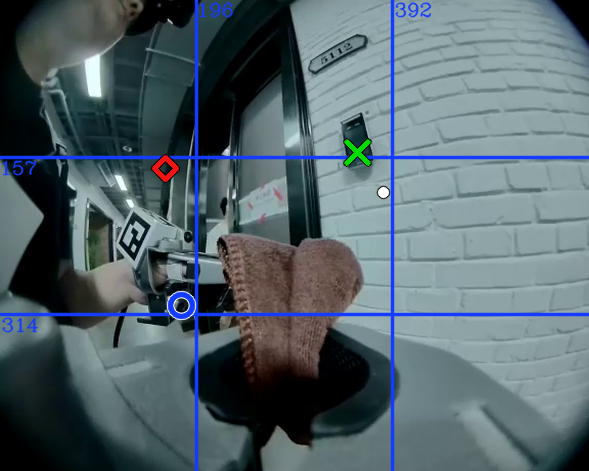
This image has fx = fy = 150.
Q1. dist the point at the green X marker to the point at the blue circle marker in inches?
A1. That's roughly 19.0 in.

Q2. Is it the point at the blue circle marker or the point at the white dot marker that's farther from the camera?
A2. I'd go with the point at the white dot marker.

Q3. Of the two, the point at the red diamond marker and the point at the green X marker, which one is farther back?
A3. That's the point at the red diamond marker.

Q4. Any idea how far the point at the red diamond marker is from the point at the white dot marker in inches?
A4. approx 188.9 in

